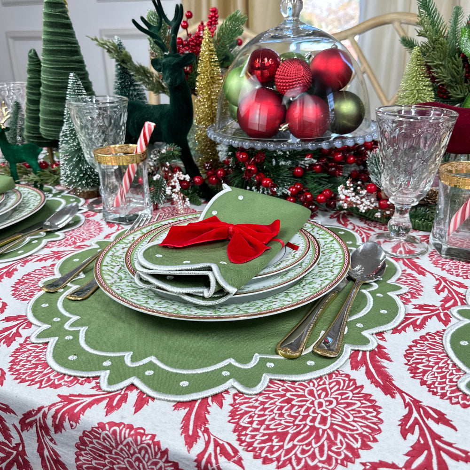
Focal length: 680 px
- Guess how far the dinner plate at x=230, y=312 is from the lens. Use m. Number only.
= 0.645
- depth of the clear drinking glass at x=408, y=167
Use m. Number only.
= 0.798
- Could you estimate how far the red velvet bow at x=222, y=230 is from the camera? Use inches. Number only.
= 28.2
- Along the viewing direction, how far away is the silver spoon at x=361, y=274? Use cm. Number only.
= 74.4
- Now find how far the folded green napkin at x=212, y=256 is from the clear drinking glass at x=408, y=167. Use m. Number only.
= 0.279
